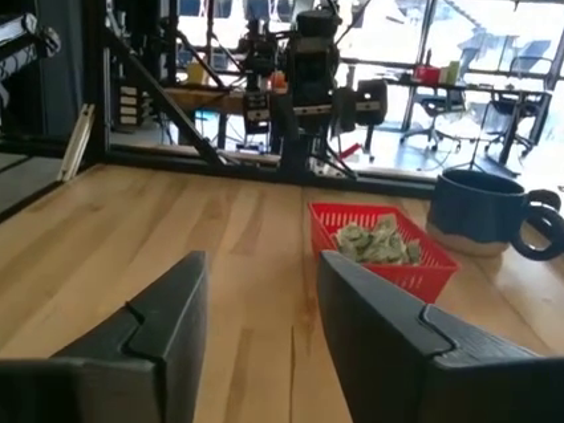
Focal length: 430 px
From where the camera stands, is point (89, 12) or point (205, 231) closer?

point (205, 231)

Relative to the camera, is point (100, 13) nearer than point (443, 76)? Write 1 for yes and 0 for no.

1

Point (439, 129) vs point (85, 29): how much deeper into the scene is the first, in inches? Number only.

129.7

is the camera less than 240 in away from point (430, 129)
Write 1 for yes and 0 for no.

1

